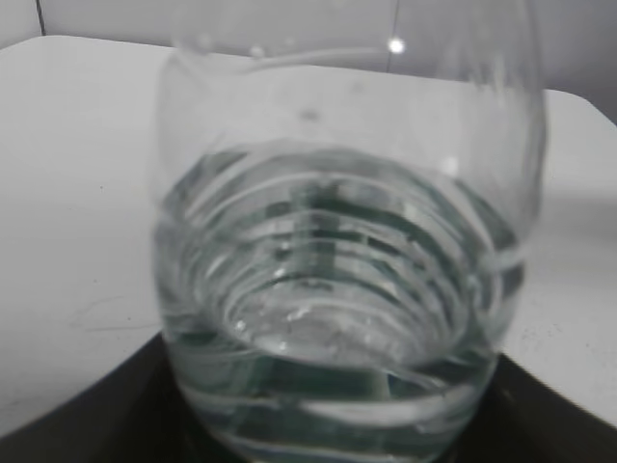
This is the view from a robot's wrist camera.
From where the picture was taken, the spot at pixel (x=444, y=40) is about 417 millimeters away.
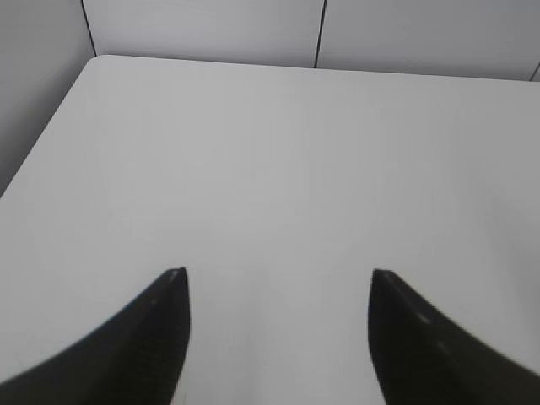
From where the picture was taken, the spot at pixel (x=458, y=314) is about 380 millimeters away.
